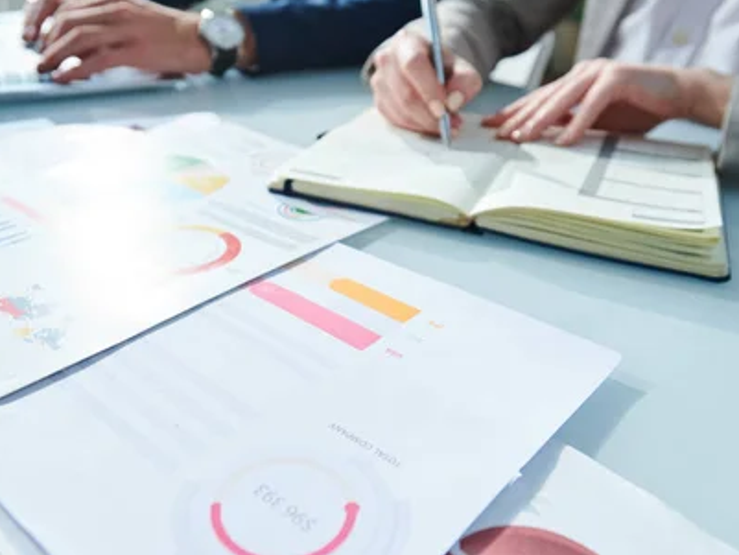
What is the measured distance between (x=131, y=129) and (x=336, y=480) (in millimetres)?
501

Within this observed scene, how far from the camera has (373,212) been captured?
20.2 inches

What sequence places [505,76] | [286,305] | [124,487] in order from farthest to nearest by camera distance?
[505,76], [286,305], [124,487]

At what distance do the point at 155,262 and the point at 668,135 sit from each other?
0.60 metres

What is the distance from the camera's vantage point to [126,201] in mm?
490

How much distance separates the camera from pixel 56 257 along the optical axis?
0.41 m

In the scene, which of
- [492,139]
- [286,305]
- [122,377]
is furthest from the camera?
[492,139]

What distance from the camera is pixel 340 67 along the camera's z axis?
3.08 feet

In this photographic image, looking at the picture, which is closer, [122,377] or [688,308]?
[122,377]

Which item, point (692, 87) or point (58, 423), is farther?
point (692, 87)

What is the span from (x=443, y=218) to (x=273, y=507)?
0.30 metres

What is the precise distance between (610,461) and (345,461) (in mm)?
116

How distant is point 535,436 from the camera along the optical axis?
288mm

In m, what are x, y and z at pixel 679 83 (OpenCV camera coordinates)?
(0.30, -0.19, 0.66)

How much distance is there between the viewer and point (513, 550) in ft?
0.80

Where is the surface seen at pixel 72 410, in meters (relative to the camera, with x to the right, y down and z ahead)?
(-0.13, 0.06, 0.29)

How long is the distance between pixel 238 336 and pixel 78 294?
0.34 ft

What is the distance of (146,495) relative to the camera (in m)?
0.25

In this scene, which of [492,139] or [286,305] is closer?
[286,305]

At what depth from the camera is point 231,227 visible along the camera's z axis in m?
0.47

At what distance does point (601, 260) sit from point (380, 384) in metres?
0.23

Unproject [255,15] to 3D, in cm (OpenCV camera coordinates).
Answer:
(-15, -35, 86)

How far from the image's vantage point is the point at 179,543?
0.75 ft
